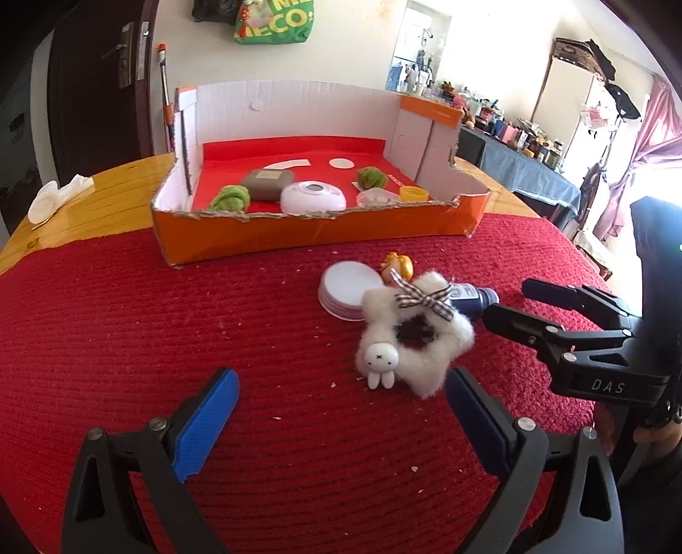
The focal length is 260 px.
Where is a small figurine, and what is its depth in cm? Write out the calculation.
Pixel: (406, 268)
Opposite edges: (380, 270), (412, 264)
Apparent size = sqrt((412 - 380)^2 + (270 - 264)^2) = 33 px
Physical size: about 2.1 cm
Depth = focal length * physical size / apparent size = 260 * 2.1 / 33 = 16.5 cm
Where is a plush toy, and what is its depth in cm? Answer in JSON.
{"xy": [382, 358], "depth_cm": 11.5}
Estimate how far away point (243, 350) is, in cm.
12.6
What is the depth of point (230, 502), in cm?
7.6
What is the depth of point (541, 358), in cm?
10.9
